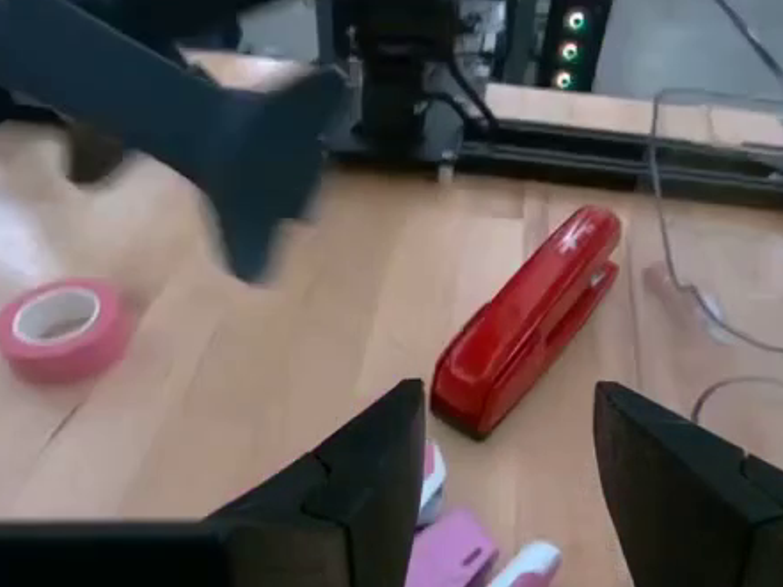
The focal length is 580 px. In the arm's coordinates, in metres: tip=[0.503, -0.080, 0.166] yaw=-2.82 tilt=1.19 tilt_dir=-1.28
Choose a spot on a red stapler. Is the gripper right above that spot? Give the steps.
Red stapler: at (505, 348)
Where the gripper would land: below the picture
Gap right in the picture: about 0.021 m
Gap up in the picture: about 0.137 m
Picture right, in the arm's axes = (cos(yaw), sin(yaw)) = (cos(-2.82), sin(-2.82)) = (-0.949, -0.316)
Picture up, in the arm's axes = (-sin(yaw), cos(yaw)) = (0.316, -0.949)
Move = gap right * picture right + gap up * picture up = 0.021 * (-0.949, -0.316) + 0.137 * (0.316, -0.949) = (0.023, -0.137) m
Target = tip + move = (0.503, -0.080) + (0.023, -0.137) = (0.526, -0.217) m
Length of the move = sqrt(0.023^2 + (-0.137)^2) = 0.139 m
Lined up (within 0.02 m)? 0.139 >= 0.02, so no
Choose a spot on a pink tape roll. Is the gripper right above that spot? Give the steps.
Pink tape roll: at (63, 327)
Where the gripper would land: below the picture
Gap right in the picture: about -0.237 m
Gap up in the picture: about 0.175 m
Picture right, in the arm's axes = (cos(yaw), sin(yaw)) = (cos(-2.82), sin(-2.82)) = (-0.949, -0.316)
Picture up, in the arm's axes = (-sin(yaw), cos(yaw)) = (0.316, -0.949)
Move = gap right * picture right + gap up * picture up = -0.237 * (-0.949, -0.316) + 0.175 * (0.316, -0.949) = (0.280, -0.091) m
Target = tip + move = (0.503, -0.080) + (0.280, -0.091) = (0.783, -0.171) m
Length of the move = sqrt(0.280^2 + (-0.091)^2) = 0.294 m
Lined up (within 0.02 m)? 0.294 >= 0.02, so no
